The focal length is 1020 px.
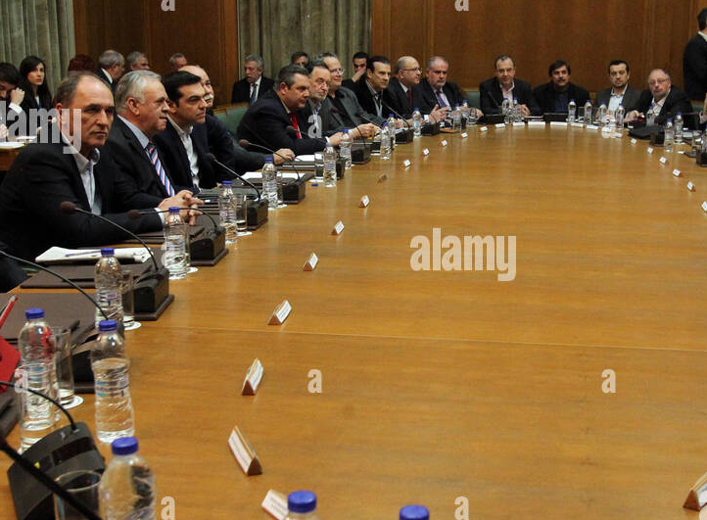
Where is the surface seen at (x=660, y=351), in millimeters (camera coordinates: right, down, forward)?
(702, 208, 2279)

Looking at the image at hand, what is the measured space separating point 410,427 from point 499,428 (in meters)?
0.16

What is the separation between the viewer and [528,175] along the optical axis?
4.98m

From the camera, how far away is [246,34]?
33.2 feet

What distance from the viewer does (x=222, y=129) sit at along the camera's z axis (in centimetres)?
553

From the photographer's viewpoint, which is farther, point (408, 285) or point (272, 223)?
point (272, 223)

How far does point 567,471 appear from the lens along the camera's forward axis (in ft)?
5.47

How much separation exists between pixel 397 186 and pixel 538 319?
2163 mm

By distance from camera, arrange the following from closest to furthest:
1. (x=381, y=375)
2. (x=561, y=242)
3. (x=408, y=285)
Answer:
(x=381, y=375), (x=408, y=285), (x=561, y=242)

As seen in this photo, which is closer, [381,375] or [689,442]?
[689,442]

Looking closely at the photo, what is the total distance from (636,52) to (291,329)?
773 centimetres

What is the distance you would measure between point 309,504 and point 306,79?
5.24 metres

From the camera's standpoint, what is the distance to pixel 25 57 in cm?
763

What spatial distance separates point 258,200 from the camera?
394cm

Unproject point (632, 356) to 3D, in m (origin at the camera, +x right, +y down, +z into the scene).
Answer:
(0.62, 0.22, 2.24)

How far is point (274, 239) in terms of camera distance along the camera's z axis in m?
3.51

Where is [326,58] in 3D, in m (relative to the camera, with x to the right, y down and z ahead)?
(-0.19, -1.48, 7.63)

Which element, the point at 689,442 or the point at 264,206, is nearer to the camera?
the point at 689,442

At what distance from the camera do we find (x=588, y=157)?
580 cm

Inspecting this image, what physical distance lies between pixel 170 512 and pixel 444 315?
1169 millimetres

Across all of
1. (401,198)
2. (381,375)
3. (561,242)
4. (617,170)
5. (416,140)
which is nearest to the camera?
(381,375)

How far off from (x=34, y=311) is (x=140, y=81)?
2350 mm

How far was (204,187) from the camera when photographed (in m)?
5.30
